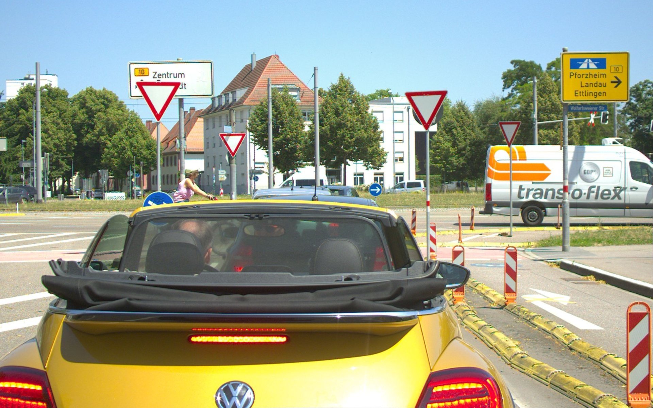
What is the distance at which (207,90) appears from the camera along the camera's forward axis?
25546mm

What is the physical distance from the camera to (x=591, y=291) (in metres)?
17.0

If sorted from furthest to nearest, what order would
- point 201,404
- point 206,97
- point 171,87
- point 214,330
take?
point 206,97
point 171,87
point 214,330
point 201,404

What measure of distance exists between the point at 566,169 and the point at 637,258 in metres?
15.4

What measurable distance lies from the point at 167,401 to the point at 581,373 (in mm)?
6733

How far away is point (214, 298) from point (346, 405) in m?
0.66

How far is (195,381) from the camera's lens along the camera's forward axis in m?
3.38

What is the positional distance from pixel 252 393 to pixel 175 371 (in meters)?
0.24

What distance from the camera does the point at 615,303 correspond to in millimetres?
15358

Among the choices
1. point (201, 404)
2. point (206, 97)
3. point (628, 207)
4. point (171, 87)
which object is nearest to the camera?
point (201, 404)

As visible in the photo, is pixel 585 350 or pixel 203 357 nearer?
pixel 203 357

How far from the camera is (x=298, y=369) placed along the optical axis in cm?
341

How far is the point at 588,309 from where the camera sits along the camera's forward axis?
14631mm

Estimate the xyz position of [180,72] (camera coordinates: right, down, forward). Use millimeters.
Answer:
(-3134, -2756, 25430)

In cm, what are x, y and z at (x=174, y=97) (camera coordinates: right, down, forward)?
(-273, -186, 2127)

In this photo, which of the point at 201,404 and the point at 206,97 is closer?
the point at 201,404

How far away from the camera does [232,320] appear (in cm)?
361

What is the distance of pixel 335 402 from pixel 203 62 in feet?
74.0

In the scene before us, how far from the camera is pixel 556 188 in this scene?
124 feet

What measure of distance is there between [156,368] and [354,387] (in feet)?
1.93

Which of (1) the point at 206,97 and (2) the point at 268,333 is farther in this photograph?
(1) the point at 206,97

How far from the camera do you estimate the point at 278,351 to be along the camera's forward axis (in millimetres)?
3481

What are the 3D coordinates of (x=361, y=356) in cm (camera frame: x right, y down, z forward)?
(11, 47, 350)
